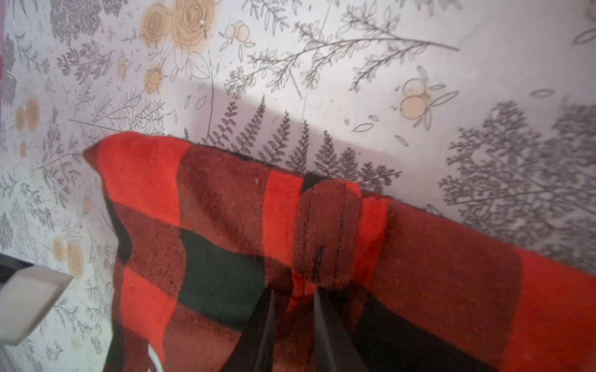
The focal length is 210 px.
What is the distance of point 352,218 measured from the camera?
3.15 inches

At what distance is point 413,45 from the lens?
0.092m

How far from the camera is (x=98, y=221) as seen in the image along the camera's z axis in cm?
20.5

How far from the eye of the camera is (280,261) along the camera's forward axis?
0.090 metres

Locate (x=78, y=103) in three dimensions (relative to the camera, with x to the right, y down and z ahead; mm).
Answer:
(-220, -74, 212)

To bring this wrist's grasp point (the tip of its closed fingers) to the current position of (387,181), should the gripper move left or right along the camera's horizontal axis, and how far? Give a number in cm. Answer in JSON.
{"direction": "right", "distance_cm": 4.5}

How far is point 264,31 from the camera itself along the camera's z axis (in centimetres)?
12.2

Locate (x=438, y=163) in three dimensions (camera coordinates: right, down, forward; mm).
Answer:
(62, -7, 90)

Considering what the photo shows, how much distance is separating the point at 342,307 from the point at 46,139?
36.2 cm

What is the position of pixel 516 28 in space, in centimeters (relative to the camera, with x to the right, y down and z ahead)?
(8.3, -5.4, 7.8)

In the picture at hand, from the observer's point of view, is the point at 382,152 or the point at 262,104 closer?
the point at 382,152

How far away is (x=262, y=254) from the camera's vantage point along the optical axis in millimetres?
94

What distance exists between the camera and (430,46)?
0.090 m

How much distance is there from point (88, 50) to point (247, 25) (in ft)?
0.619

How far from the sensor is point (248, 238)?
0.308 feet

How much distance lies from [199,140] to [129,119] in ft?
0.274

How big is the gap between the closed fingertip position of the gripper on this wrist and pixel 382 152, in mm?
76

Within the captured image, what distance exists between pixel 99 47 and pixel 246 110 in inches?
7.13

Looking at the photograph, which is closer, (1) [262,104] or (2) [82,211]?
(1) [262,104]

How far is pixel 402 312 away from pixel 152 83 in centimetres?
21.0

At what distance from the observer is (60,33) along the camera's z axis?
223 mm

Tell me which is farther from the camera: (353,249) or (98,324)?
(98,324)

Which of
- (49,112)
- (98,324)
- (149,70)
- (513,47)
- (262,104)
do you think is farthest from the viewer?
(49,112)

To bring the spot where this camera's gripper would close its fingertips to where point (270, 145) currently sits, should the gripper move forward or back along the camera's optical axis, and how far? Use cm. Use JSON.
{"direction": "forward", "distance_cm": 2.9}

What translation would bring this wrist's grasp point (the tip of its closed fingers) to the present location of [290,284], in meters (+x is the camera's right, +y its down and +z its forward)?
(-0.001, -0.008, -0.003)

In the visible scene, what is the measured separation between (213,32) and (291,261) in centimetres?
14.3

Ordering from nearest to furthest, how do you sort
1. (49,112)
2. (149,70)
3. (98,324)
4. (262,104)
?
(262,104), (149,70), (98,324), (49,112)
